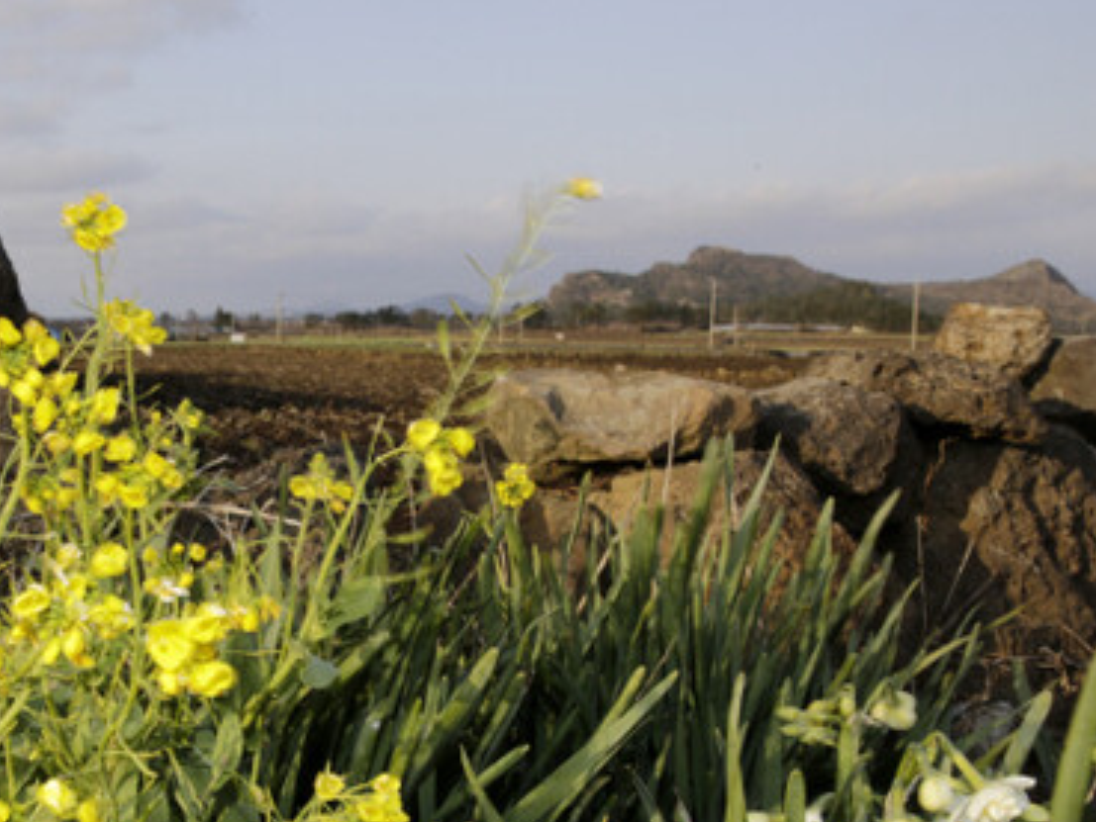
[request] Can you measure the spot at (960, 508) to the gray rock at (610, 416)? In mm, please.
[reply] 881 mm
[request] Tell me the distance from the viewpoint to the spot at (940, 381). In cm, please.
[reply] 348.3 cm
